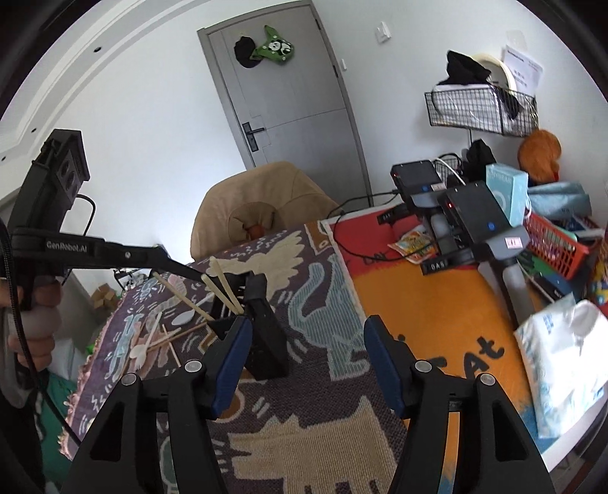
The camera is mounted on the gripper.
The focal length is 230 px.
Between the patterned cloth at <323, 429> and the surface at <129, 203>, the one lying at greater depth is the surface at <129, 203>.
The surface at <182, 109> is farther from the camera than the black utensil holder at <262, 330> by 42 in.
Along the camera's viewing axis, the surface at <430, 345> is 10 in out.
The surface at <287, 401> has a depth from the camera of 10 in.
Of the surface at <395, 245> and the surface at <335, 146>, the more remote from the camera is the surface at <335, 146>.
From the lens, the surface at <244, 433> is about 8 in away.
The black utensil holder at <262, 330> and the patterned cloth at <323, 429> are 5 in apart.
